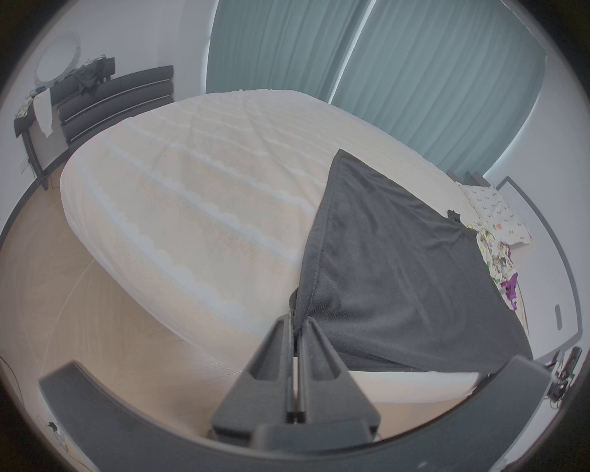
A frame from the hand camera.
From the viewpoint of this photo, the point at column 360, row 220 is 22 centimeters away.
In camera coordinates, the point at column 363, row 297 has a depth of 15 centimeters.
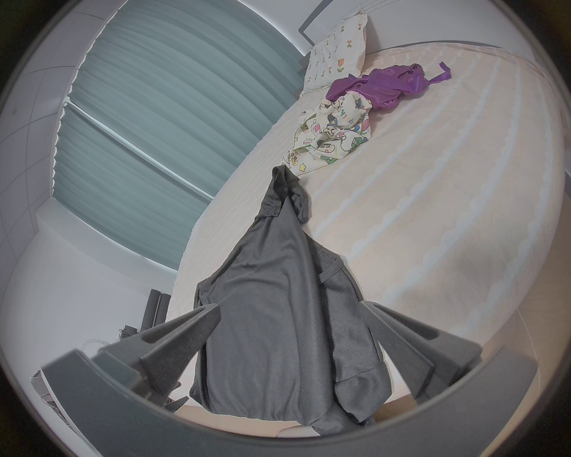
From the viewpoint of this photo, the point at column 155, row 215 is 162 centimeters away.
In camera coordinates, the point at column 207, row 180 has a depth of 157 centimeters.
